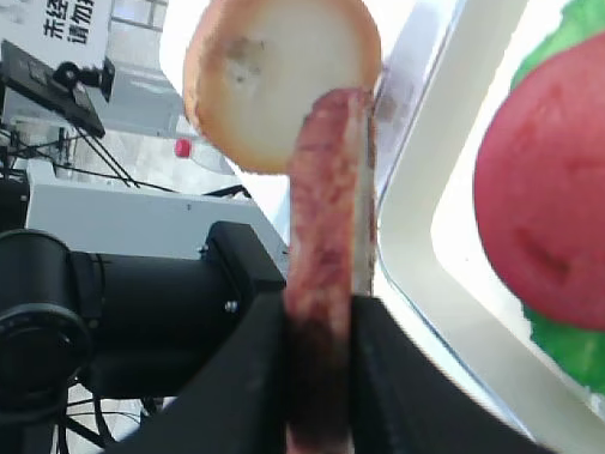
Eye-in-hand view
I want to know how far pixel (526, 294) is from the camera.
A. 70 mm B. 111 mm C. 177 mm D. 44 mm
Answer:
C.
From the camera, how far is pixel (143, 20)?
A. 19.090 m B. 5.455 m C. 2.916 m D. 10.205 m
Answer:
C.
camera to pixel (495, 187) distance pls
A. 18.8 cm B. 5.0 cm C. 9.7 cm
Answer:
A.
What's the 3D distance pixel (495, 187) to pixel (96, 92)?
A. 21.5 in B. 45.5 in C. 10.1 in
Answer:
B.
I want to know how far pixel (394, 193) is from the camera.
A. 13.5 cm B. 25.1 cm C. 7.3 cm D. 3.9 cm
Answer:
B.
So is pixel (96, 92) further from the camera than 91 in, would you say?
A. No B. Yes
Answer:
A.
